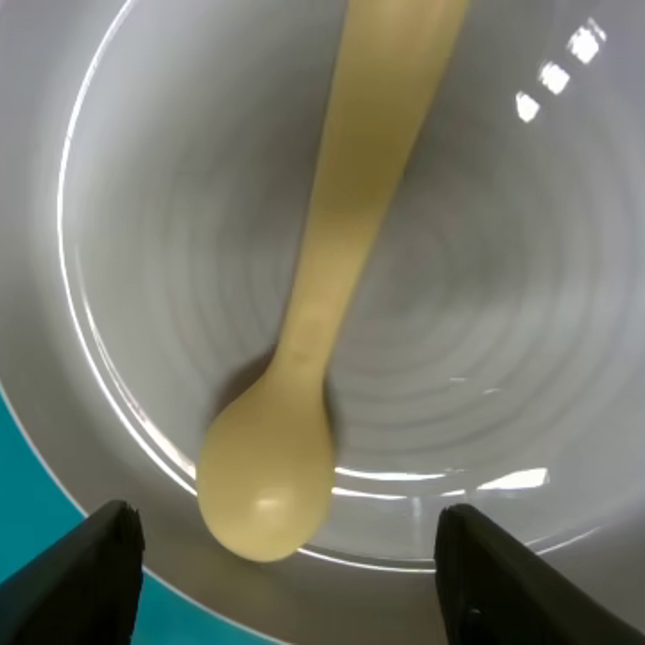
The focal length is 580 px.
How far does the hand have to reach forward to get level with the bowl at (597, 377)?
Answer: ~1.4 in
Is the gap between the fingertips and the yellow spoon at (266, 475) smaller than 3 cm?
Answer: no
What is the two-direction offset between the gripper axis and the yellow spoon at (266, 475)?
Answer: 0.2 in to the left; 0.8 in down
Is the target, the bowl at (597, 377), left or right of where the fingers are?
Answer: right
